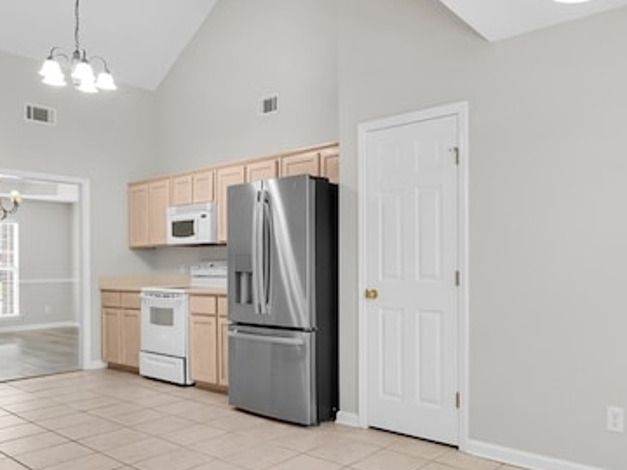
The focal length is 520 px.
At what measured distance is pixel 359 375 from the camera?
144 inches

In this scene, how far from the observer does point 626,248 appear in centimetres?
244

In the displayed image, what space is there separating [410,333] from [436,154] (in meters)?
1.20

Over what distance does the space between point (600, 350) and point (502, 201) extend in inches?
39.4

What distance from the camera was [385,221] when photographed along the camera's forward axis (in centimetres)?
357

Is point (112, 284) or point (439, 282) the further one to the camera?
point (112, 284)

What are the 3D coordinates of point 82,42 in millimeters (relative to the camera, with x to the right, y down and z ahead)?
(-2370, -2015, 6029)

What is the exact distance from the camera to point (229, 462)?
10.2 feet

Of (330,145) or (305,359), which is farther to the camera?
(330,145)

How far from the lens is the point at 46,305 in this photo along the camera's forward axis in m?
10.5

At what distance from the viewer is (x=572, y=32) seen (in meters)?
2.68

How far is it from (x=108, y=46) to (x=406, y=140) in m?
4.14

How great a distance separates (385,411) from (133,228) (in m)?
4.22

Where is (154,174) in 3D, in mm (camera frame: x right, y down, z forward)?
(-1916, -729, 6860)

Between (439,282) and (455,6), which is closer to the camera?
(455,6)

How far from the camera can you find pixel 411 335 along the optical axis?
134 inches

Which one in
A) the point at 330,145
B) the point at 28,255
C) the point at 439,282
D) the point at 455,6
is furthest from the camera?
the point at 28,255

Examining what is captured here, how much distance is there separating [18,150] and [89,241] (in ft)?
3.73

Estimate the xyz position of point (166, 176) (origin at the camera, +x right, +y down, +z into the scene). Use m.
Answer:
(-1.60, -0.64, 6.19)

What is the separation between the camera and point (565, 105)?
269cm

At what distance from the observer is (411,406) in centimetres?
337

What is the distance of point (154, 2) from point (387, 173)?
12.4 ft

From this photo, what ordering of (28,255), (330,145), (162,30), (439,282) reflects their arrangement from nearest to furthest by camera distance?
(439,282) → (330,145) → (162,30) → (28,255)
